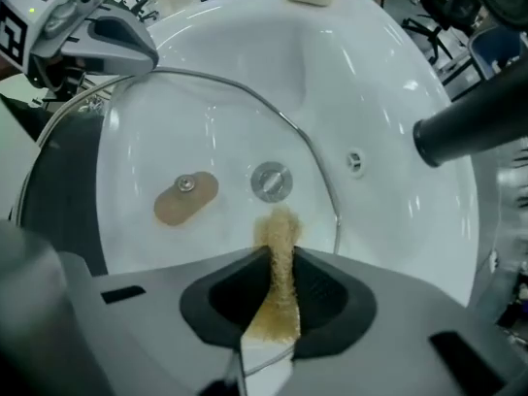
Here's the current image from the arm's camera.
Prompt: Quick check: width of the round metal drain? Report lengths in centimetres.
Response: Measured across, the round metal drain comes to 6.0 cm.

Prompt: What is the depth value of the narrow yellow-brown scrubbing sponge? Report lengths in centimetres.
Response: The narrow yellow-brown scrubbing sponge appears at a camera distance of 10.4 cm.

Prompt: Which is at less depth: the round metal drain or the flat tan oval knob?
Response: Looking at the round metal drain and the flat tan oval knob, the camera sits closer to the flat tan oval knob.

